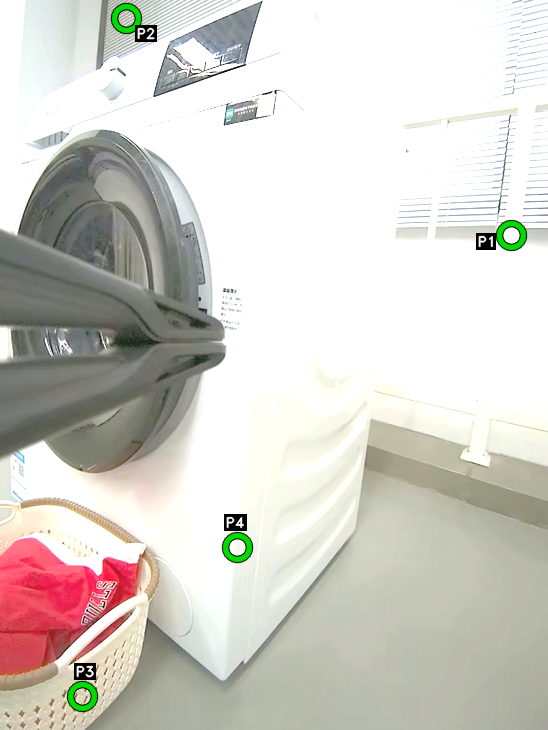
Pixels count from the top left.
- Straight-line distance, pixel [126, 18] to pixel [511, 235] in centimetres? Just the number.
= 218.0
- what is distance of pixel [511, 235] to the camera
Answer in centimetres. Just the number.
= 97.4
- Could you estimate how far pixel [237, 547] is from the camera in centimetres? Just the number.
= 44.3
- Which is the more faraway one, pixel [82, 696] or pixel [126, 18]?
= pixel [126, 18]
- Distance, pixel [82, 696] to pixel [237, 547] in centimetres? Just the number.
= 19.8
